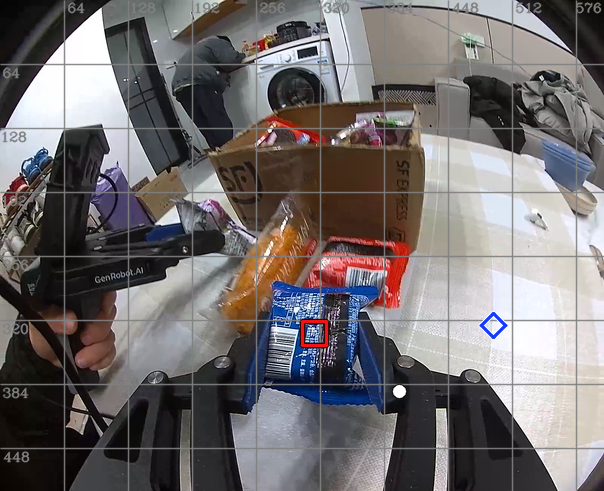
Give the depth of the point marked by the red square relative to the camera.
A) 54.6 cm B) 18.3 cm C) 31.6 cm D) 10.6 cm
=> D) 10.6 cm
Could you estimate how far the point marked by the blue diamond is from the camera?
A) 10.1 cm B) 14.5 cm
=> B) 14.5 cm
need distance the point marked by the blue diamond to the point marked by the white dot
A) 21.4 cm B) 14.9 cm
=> B) 14.9 cm
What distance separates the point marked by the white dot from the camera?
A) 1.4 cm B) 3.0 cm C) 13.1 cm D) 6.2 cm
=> D) 6.2 cm
